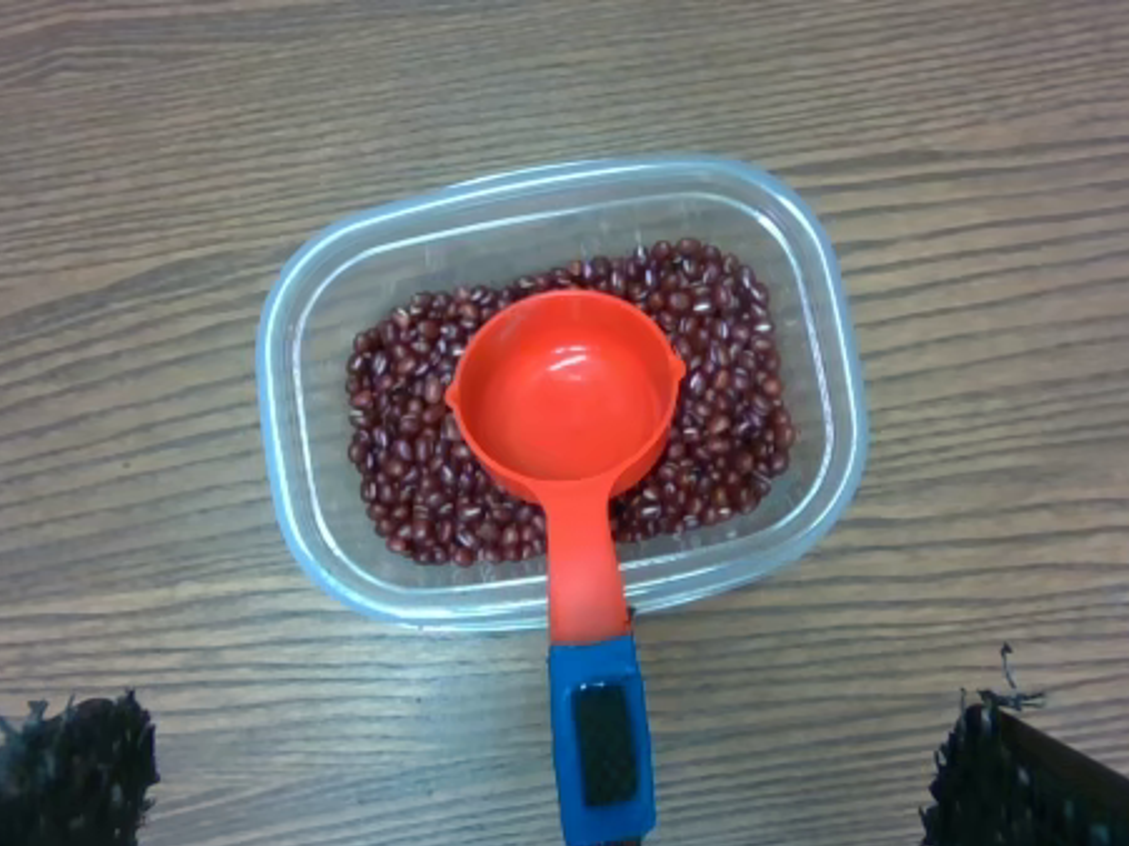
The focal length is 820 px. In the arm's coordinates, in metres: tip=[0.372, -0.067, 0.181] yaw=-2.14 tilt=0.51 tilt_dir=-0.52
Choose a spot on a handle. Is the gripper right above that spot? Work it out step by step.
Handle: pixel (599, 737)
Where the gripper would land: (568, 625)
Error right in the image ~ 0.008 m
Error up in the image ~ -0.025 m
Image right, in the arm's axes = (cos(yaw), sin(yaw)) = (cos(-2.14), sin(-2.14)) = (-0.539, -0.842)
Image up, in the arm's axes = (-sin(yaw), cos(yaw)) = (0.842, -0.539)
Move = error right * image right + error up * image up = 0.008 * (-0.539, -0.842) + (-0.025) * (0.842, -0.539) = (-0.025, 0.007) m
Target = tip + move = (0.372, -0.067) + (-0.025, 0.007) = (0.347, -0.060) m
Distance to move = sqrt((-0.025)**2 + 0.007**2) = 0.026 m
Lined up (within 0.02 m)? 0.026 >= 0.02, so no
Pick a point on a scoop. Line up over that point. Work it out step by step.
Scoop: pixel (567, 411)
Where the gripper would land: (568, 625)
Error right in the image ~ -0.001 m
Error up in the image ~ 0.060 m
Image right, in the arm's axes = (cos(yaw), sin(yaw)) = (cos(-2.14), sin(-2.14)) = (-0.539, -0.842)
Image up, in the arm's axes = (-sin(yaw), cos(yaw)) = (0.842, -0.539)
Move = error right * image right + error up * image up = -0.001 * (-0.539, -0.842) + 0.060 * (0.842, -0.539) = (0.051, -0.031) m
Target = tip + move = (0.372, -0.067) + (0.051, -0.031) = (0.423, -0.098) m
Distance to move = sqrt(0.051**2 + (-0.031)**2) = 0.060 m
Already lined up (within 0.02 m)? 0.060 >= 0.02, so no
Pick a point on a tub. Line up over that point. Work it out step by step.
Tub: pixel (824, 326)
Where the gripper would land: (568, 625)
Error right in the image ~ 0.067 m
Error up in the image ~ 0.077 m
Image right, in the arm's axes = (cos(yaw), sin(yaw)) = (cos(-2.14), sin(-2.14)) = (-0.539, -0.842)
Image up, in the arm's axes = (-sin(yaw), cos(yaw)) = (0.842, -0.539)
Move = error right * image right + error up * image up = 0.067 * (-0.539, -0.842) + 0.077 * (0.842, -0.539) = (0.029, -0.098) m
Target = tip + move = (0.372, -0.067) + (0.029, -0.098) = (0.401, -0.165) m
Distance to move = sqrt(0.029**2 + (-0.098)**2) = 0.102 m
Already lined up (within 0.02 m)? 0.102 >= 0.02, so no
